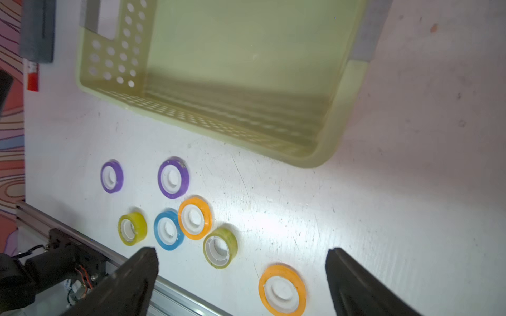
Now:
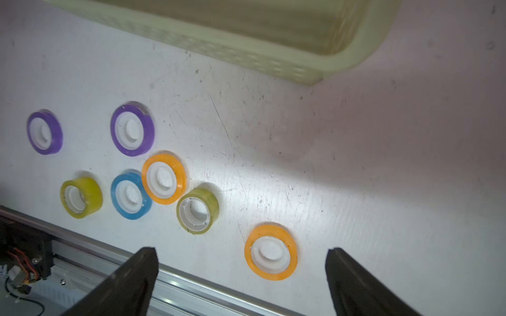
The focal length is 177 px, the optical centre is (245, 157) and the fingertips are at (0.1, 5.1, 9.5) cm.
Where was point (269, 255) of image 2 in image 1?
[281, 294]
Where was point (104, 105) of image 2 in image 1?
[154, 158]
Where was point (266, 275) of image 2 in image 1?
[278, 313]
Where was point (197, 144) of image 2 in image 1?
[221, 191]
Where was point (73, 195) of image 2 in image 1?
[127, 226]
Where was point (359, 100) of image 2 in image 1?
[351, 163]
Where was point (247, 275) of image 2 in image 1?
[262, 312]
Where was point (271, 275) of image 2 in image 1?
[283, 314]
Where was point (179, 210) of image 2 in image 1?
[205, 245]
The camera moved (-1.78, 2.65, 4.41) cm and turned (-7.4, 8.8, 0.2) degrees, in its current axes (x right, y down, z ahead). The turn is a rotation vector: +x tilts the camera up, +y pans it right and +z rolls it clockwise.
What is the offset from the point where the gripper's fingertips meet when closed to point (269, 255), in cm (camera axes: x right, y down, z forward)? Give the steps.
Same point in image 1: (281, 294)
Lens distortion: small
Without the rotation = (281, 294) rotated by (7.4, -8.8, -0.2) degrees = (252, 259)
Parallax in x = 252 - 269 = -17 px
Pixels from centre = 252 - 245 = 7 px
Depth = (focal length * move right - pixels from centre * move ahead) / parallax = (177 * (-1.78) - 7 * 4.41) / (-17) = (-315.06 - 30.87) / (-17) = -345.93 / (-17) = 20.3 cm
Right of the camera ≈ 2.8 cm
Down from the camera ≈ 10.4 cm
Offset = (right, down, depth) - fingertips = (2.8, 10.4, 20.3) - (0.1, 5.1, 9.5) = (2.7, 5.3, 10.8) cm
If I closed now, would that point be between the fingertips? no
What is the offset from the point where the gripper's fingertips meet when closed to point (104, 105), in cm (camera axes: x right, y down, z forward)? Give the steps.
Same point in image 1: (154, 158)
Lens distortion: small, but non-square pixels can throw off triangulation
Depth by eye ≈ 21.8 cm
Right of the camera ≈ -17.3 cm
Down from the camera ≈ -6.0 cm
Offset = (right, down, depth) - fingertips = (-17.3, -6.0, 21.8) - (0.1, 5.1, 9.5) = (-17.4, -11.1, 12.3) cm
If I closed now, would that point be between the fingertips? no
